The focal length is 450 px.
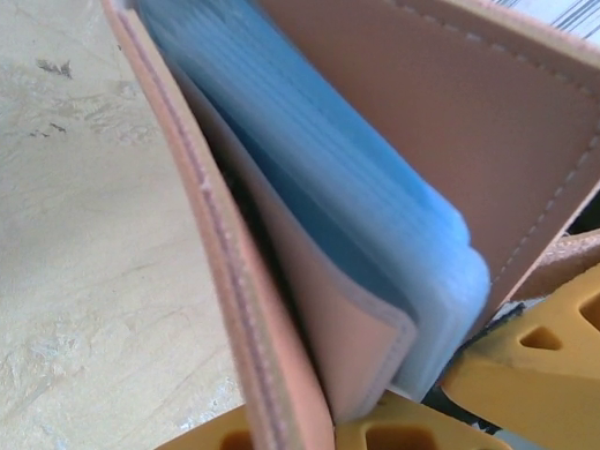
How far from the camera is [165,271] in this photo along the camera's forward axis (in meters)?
0.378

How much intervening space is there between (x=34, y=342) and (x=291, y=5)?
0.292 meters

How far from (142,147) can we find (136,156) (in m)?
0.017

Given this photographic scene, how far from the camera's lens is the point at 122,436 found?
284mm

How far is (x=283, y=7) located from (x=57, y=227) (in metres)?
0.325

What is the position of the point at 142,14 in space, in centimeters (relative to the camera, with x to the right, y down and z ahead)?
(-2.1, -2.8, 6.2)

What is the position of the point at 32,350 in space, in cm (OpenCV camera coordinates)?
(-16.4, 7.7, 27.9)

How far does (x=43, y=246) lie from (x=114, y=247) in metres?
0.051

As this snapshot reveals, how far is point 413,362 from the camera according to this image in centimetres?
6.3

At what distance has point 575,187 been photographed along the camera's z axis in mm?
54

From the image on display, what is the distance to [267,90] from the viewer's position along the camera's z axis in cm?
5.7

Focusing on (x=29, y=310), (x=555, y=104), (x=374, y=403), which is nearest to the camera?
(x=555, y=104)

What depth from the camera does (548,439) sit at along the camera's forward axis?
83 millimetres

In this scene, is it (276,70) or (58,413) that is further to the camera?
(58,413)

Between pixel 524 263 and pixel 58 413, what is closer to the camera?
pixel 524 263

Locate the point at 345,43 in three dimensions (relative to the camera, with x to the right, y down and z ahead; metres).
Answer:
(0.006, -0.024, 0.061)

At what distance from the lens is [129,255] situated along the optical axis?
364 mm

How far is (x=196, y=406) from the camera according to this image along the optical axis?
1.078ft

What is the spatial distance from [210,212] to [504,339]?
0.058 meters

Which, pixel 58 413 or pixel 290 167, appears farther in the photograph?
pixel 58 413

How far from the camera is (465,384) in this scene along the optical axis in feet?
0.267

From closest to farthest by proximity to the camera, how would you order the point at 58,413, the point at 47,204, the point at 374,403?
the point at 374,403
the point at 58,413
the point at 47,204

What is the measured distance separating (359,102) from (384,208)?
19 mm
